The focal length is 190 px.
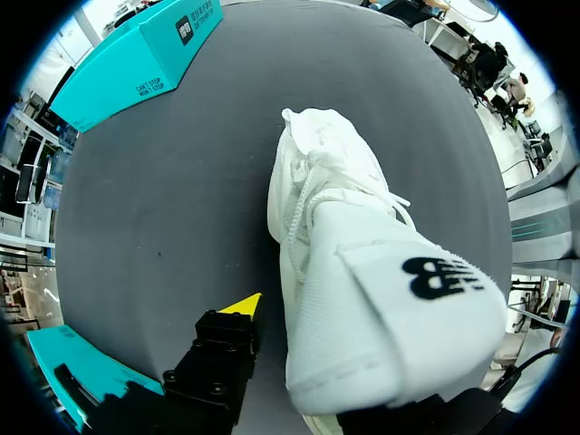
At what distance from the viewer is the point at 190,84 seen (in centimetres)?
21.0

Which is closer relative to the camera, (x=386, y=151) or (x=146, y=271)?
(x=146, y=271)

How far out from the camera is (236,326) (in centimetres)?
7.7

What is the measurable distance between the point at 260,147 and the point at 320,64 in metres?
0.185

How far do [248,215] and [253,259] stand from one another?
0.042m

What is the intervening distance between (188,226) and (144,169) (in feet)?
0.353

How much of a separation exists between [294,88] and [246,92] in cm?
6.3

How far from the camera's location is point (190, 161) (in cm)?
18.8

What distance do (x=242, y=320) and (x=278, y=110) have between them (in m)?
0.217

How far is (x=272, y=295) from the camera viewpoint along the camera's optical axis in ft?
0.553

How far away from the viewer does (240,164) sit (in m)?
0.188

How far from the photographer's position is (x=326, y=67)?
220 mm

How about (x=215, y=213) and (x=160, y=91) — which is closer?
(x=215, y=213)

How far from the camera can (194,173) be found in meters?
0.185

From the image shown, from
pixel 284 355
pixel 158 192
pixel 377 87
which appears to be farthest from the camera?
pixel 377 87

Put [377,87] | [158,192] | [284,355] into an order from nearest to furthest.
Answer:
[284,355], [158,192], [377,87]

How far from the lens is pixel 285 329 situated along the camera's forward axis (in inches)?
6.44

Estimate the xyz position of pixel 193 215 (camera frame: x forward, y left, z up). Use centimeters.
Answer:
(17.8, 9.6, 0.7)

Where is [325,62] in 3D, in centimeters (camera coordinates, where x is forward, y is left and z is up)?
(22.2, -5.9, 25.3)

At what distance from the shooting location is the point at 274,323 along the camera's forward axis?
0.539 ft

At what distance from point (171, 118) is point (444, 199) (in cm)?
38.4

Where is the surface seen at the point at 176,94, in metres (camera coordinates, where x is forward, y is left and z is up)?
(0.206, 0.171, 0.194)

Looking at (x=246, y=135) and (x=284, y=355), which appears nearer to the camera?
(x=284, y=355)
